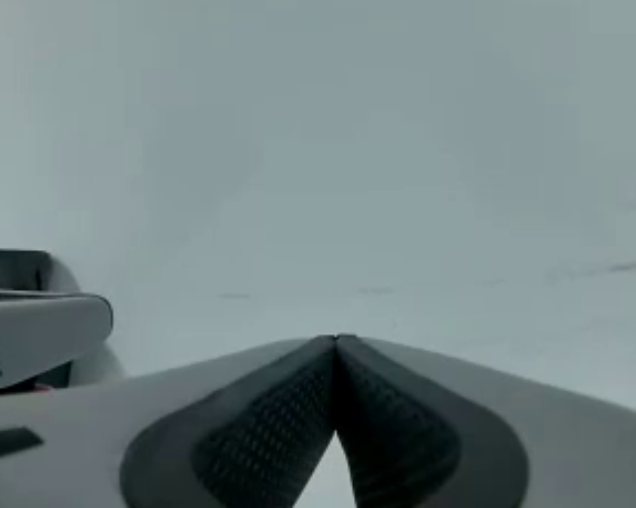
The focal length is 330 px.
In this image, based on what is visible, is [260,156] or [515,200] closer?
[515,200]

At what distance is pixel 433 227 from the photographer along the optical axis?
577 millimetres

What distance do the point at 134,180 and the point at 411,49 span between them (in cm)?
66.5

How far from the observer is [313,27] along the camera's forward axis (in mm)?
579

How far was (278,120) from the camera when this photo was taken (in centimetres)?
61.7

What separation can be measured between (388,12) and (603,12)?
0.474m

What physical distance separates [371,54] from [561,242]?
0.508 metres

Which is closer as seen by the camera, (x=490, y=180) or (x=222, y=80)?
(x=490, y=180)

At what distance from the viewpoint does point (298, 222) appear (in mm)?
630

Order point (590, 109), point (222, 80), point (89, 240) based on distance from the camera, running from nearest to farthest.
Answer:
point (590, 109)
point (222, 80)
point (89, 240)

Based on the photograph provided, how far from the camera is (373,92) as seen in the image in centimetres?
57.1

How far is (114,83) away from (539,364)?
1.123 meters

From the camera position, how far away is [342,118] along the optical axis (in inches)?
23.21

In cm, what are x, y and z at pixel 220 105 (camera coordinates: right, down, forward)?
(-20.9, -30.3, 64.0)

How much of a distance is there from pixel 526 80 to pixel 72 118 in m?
1.088

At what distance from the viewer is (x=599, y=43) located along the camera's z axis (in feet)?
1.486

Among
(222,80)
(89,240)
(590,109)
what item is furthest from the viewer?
(89,240)

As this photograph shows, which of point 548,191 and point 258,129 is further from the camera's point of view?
point 258,129

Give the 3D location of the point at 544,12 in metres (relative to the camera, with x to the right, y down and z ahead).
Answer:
(0.460, -0.461, 0.471)

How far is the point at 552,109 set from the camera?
50.0 centimetres

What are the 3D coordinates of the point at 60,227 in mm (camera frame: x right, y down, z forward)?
(-676, -39, 774)

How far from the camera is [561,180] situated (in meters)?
0.514

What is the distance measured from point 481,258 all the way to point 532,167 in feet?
0.627
